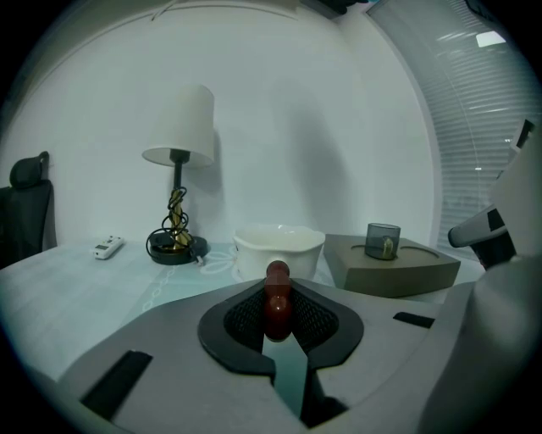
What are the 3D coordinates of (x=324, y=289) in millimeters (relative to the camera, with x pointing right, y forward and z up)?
(38, 84, -55)

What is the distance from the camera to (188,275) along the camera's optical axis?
17.5cm

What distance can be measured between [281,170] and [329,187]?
0.194m

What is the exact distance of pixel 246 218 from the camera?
0.363m

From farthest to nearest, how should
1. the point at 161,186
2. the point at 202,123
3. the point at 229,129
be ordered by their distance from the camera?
1. the point at 229,129
2. the point at 161,186
3. the point at 202,123

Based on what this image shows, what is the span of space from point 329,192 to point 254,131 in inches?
12.91

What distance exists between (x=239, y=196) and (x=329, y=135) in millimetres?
404

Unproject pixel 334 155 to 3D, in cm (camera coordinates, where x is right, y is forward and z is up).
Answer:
(23.4, 43.5, 23.3)

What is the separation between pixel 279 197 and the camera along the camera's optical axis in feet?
1.268

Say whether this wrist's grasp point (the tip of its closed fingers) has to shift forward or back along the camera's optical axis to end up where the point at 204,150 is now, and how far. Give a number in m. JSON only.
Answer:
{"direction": "forward", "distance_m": 0.107}

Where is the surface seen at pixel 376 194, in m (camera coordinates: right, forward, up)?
(0.493, 0.514, 0.106)

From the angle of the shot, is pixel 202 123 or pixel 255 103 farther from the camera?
pixel 255 103

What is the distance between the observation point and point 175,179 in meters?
0.226

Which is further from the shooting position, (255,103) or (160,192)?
(255,103)

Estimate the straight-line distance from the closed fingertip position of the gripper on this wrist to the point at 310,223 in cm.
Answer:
34.1

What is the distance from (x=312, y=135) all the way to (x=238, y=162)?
0.905ft

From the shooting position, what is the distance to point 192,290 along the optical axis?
0.146m

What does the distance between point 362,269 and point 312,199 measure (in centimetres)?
31.9

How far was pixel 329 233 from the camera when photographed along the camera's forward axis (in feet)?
1.512

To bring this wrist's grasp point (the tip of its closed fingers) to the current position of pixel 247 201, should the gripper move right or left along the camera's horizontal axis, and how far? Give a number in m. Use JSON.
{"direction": "left", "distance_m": 0.082}

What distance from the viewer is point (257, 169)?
1.172ft

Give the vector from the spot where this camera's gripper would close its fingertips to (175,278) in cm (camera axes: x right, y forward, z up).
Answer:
(-16.2, 5.1, -4.4)

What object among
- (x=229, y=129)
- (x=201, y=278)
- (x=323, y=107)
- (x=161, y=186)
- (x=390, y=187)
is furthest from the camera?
(x=390, y=187)

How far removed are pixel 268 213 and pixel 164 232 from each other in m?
0.270

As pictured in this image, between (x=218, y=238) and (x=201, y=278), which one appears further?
(x=218, y=238)

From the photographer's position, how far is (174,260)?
196mm

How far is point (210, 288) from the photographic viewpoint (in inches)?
6.12
